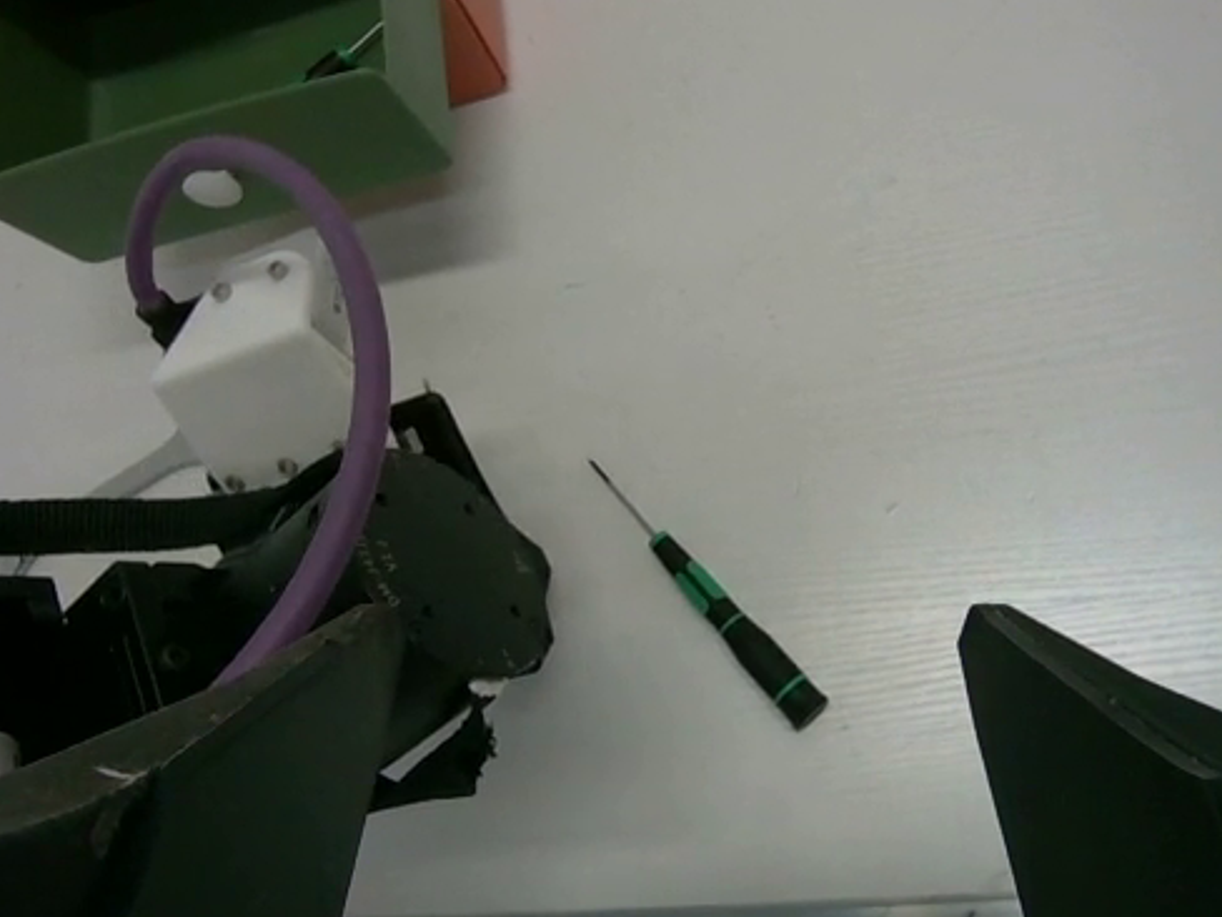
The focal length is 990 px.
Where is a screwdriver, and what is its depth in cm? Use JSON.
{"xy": [772, 670], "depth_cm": 37.9}
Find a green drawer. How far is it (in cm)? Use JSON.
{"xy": [161, 31], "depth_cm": 45.9}
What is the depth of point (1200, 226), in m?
0.402
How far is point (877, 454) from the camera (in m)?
0.406
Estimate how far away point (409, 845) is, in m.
0.405
